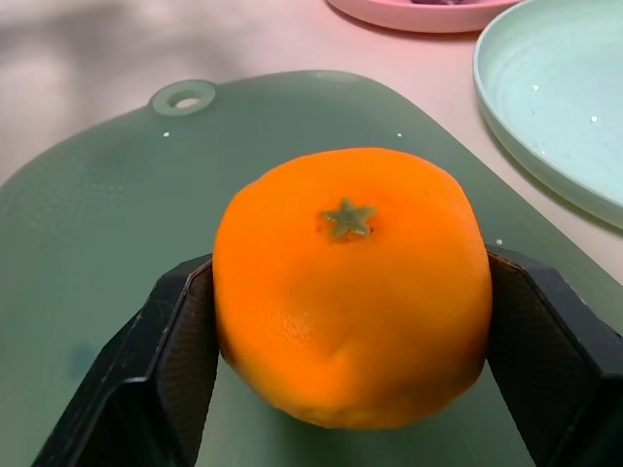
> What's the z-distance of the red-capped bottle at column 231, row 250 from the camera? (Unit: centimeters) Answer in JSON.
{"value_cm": null}
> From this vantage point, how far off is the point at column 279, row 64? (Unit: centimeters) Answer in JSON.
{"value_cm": 23.4}
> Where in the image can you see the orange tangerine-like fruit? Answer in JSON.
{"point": [350, 281]}
